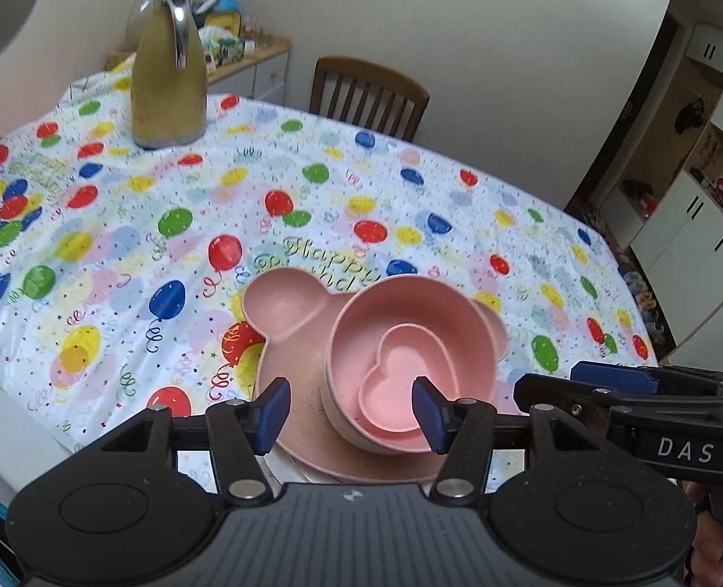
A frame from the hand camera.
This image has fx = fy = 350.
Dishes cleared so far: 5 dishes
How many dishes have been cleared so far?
So far, 5 dishes have been cleared.
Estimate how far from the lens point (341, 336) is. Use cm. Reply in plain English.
Around 22.4 cm.
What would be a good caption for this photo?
A gripper hovers over pink dishes on a party-themed table.
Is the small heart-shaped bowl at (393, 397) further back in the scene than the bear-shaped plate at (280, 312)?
No.
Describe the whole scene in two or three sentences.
A black gripper reaches over a table covered with a white cloth printed with colourful balloons. In front of it are pink dishes, including a round bowl tilted on a plate with rounded ears. A gold jug stands at the far left of the table, with a wooden chair and a plain wall behind.
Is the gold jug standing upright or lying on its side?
Standing upright
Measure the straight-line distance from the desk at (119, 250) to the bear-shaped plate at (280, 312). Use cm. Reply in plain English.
~22.6 cm
